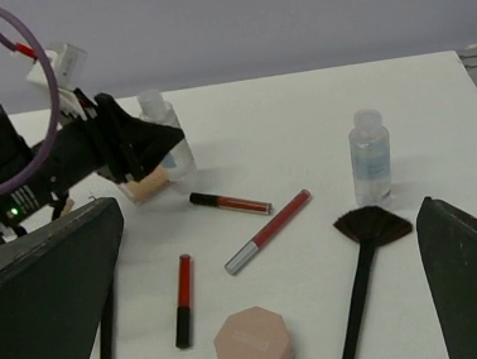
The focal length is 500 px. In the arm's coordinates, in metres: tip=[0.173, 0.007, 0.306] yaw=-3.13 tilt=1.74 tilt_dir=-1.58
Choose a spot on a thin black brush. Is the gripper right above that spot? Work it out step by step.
Thin black brush: pixel (106, 338)
Going straight down, the gripper lands: below the picture
Gap right in the picture ≈ -0.211 m
Gap up in the picture ≈ 0.139 m
Picture right, in the arm's axes = (cos(yaw), sin(yaw)) = (cos(-3.13), sin(-3.13)) = (-1.000, -0.012)
Picture up, in the arm's axes = (-sin(yaw), cos(yaw)) = (0.012, -1.000)
Move = gap right × picture right + gap up × picture up = -0.211 × (-1.000, -0.012) + 0.139 × (0.012, -1.000) = (0.213, -0.136) m
Target = tip + move = (0.173, 0.007) + (0.213, -0.136) = (0.386, -0.129) m
Length of the move = √(0.213² + (-0.136)²) = 0.253 m
Lined up (within 0.02 m)? 0.253 ≥ 0.02, so no
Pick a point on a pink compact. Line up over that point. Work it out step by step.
Pink compact: pixel (255, 346)
Going straight down, the gripper lands: below the picture
Gap right in the picture ≈ -0.063 m
Gap up in the picture ≈ 0.109 m
Picture right, in the arm's axes = (cos(yaw), sin(yaw)) = (cos(-3.13), sin(-3.13)) = (-1.000, -0.012)
Picture up, in the arm's axes = (-sin(yaw), cos(yaw)) = (0.012, -1.000)
Move = gap right × picture right + gap up × picture up = -0.063 × (-1.000, -0.012) + 0.109 × (0.012, -1.000) = (0.064, -0.108) m
Target = tip + move = (0.173, 0.007) + (0.064, -0.108) = (0.237, -0.101) m
Length of the move = √(0.064² + (-0.108)²) = 0.126 m
Lined up before moving (within 0.02 m)? 0.126 ≥ 0.02, so no
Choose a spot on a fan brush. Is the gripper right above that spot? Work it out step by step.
Fan brush: pixel (361, 267)
Going straight down, the gripper lands: below the picture
Gap right in the picture ≈ 0.036 m
Gap up in the picture ≈ 0.192 m
Picture right, in the arm's axes = (cos(yaw), sin(yaw)) = (cos(-3.13), sin(-3.13)) = (-1.000, -0.012)
Picture up, in the arm's axes = (-sin(yaw), cos(yaw)) = (0.012, -1.000)
Move = gap right × picture right + gap up × picture up = 0.036 × (-1.000, -0.012) + 0.192 × (0.012, -1.000) = (-0.034, -0.192) m
Target = tip + move = (0.173, 0.007) + (-0.034, -0.192) = (0.139, -0.185) m
Length of the move = √((-0.034)² + (-0.192)²) = 0.195 m
Lined up (within 0.02 m)? 0.195 ≥ 0.02, so no
